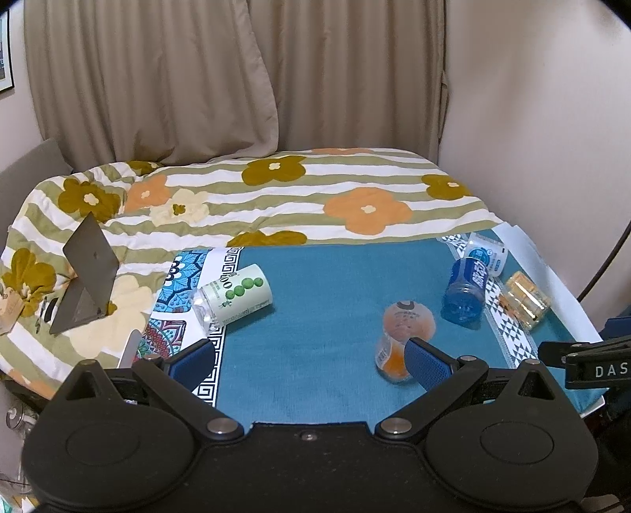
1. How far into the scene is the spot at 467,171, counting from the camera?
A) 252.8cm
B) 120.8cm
B) 120.8cm
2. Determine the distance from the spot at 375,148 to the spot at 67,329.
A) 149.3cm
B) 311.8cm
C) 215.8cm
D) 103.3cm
A) 149.3cm
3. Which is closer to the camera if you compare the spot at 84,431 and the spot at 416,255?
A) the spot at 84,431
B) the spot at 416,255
A) the spot at 84,431
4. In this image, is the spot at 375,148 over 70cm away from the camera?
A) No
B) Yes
B) Yes
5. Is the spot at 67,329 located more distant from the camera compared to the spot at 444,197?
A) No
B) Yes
A) No
